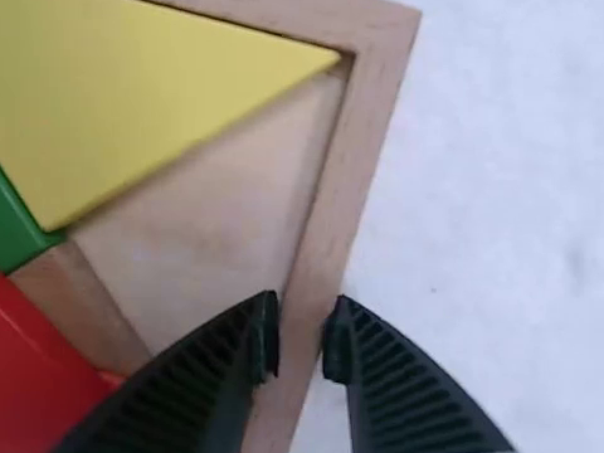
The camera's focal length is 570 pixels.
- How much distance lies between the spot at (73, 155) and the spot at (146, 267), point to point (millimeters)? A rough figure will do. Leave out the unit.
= 33
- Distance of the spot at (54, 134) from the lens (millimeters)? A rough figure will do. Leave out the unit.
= 129
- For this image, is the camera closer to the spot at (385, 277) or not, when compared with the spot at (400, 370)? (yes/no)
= no
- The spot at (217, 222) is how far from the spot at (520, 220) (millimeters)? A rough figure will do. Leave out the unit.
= 72
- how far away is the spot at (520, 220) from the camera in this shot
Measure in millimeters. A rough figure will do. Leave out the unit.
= 133
